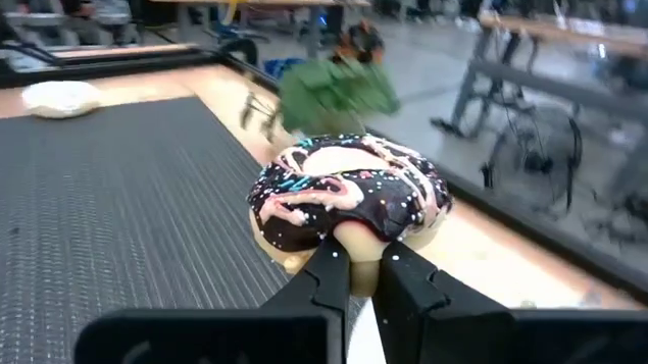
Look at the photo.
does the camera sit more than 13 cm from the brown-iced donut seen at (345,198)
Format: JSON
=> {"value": false}
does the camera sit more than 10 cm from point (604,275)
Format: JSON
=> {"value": true}
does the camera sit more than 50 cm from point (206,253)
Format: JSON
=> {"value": false}
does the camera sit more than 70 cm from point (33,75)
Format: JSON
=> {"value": false}
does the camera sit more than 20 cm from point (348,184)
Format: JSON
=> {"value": false}
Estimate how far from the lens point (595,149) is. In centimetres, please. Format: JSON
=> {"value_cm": 217.7}
